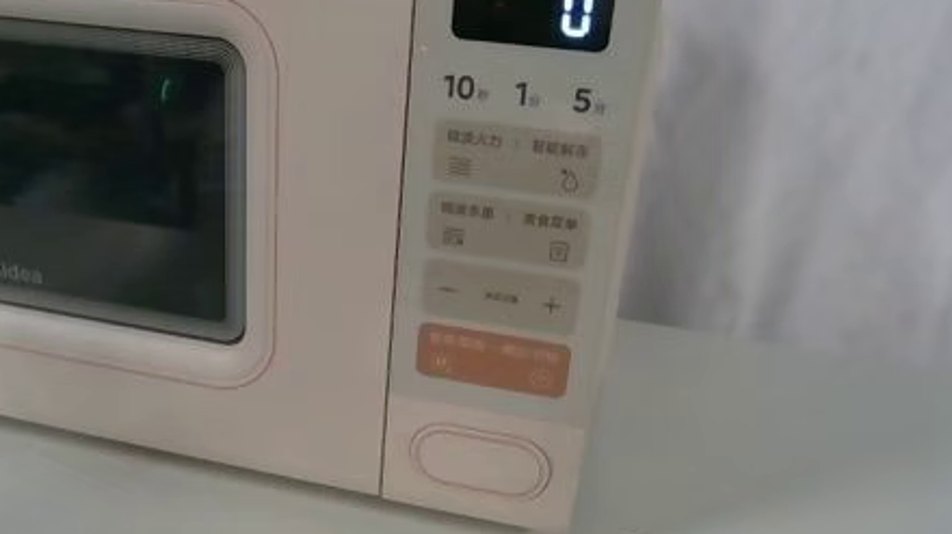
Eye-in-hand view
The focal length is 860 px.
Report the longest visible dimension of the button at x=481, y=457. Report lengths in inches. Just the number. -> 2.3
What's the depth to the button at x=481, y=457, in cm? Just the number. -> 34.5
